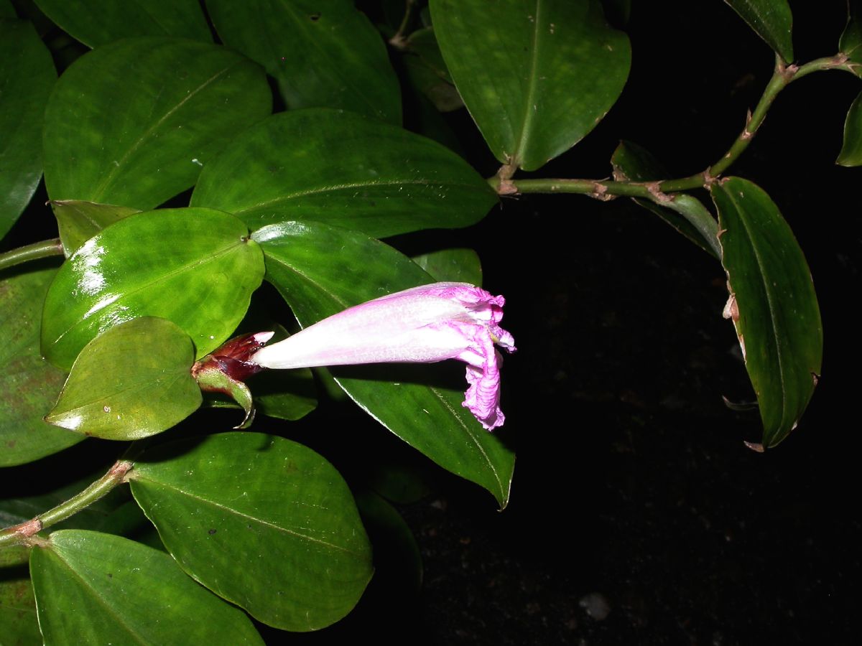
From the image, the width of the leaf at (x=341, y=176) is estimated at 1.1 in.
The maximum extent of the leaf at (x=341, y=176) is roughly 2.7 in.
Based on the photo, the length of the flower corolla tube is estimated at 2.1 in.
